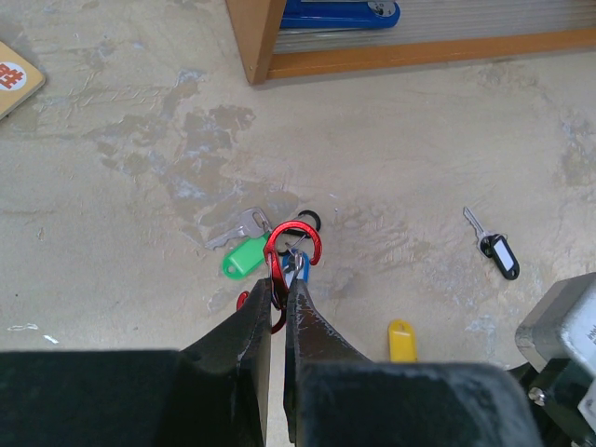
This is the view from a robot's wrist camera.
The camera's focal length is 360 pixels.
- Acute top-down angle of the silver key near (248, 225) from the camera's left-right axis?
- 29°
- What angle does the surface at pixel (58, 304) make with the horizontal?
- 0°
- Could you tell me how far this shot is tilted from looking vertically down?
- 18°
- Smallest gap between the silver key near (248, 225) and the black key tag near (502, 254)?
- 20.7 centimeters
